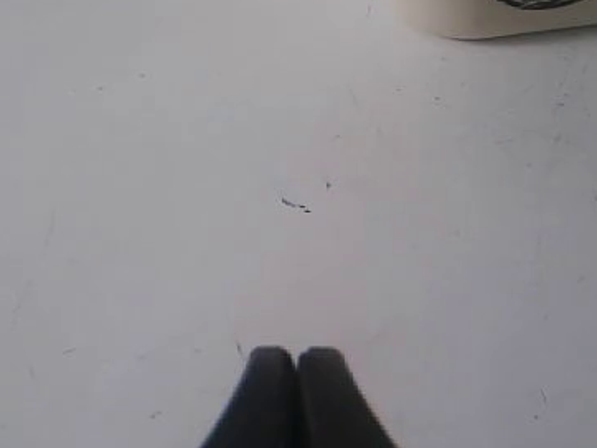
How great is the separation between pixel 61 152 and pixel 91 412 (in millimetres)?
140

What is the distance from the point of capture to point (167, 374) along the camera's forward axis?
27.2 centimetres

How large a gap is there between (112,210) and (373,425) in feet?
0.839

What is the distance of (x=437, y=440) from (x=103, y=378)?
11.2 centimetres

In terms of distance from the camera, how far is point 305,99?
1.197ft

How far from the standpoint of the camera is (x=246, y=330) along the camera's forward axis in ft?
0.921

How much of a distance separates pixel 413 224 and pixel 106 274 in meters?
0.117

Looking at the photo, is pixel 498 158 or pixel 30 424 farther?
pixel 498 158

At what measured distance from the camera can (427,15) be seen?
36.9cm

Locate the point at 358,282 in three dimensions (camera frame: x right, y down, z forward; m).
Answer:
(0.021, 0.021, 0.288)

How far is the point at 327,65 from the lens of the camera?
381mm

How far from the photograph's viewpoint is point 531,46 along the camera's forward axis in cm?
36.8

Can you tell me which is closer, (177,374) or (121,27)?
(177,374)

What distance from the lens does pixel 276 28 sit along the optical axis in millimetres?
408

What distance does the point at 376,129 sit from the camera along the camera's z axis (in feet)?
1.129

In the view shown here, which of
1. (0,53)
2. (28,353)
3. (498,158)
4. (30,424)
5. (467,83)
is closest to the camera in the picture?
(30,424)

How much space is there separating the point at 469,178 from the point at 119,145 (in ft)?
0.505

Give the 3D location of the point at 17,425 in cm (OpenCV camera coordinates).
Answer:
(-9.1, 6.5, 26.7)

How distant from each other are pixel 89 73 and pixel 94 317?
0.158 m

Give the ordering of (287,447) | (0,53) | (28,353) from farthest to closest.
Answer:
(0,53) → (28,353) → (287,447)

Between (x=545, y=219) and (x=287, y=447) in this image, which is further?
(x=545, y=219)

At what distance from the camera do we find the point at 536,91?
347 mm

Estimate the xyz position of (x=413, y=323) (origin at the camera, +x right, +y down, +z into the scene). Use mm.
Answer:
(38, 33, 273)
